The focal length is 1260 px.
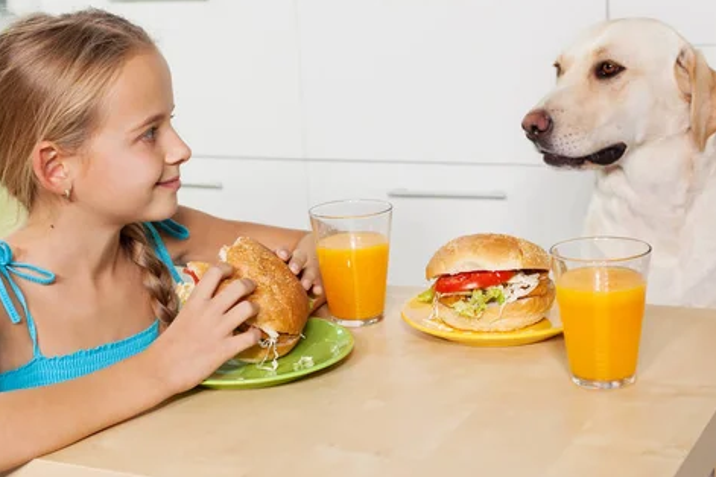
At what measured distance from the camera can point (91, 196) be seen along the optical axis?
4.62 feet

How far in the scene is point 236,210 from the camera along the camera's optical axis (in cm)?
323

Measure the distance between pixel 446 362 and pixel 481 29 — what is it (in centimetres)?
168

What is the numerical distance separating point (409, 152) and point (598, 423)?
1.95 meters

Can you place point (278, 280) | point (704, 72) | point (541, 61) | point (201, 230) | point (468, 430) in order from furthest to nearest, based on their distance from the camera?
point (541, 61), point (704, 72), point (201, 230), point (278, 280), point (468, 430)

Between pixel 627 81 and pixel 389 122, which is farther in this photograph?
pixel 389 122

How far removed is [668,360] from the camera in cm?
124

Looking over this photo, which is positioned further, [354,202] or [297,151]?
[297,151]

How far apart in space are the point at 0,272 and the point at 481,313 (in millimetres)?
519

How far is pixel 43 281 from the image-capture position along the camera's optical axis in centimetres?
141

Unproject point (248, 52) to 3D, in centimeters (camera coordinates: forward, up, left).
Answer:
(314, 46, 27)

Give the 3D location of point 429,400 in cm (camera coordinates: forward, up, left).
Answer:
(117, -15, -7)

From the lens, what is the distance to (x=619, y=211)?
7.20ft

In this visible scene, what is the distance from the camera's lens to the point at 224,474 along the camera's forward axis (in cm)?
103

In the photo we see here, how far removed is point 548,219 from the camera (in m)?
2.85

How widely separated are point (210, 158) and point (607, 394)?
2205mm

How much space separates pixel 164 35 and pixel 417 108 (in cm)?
73

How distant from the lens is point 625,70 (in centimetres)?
213

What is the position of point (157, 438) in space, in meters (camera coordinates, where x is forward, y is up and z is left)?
(1.13, -0.18, 0.18)

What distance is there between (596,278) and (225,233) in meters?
0.68

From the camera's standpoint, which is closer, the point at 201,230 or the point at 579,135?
the point at 201,230

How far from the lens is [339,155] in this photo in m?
3.08

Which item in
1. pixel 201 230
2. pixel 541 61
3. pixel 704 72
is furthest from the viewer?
pixel 541 61
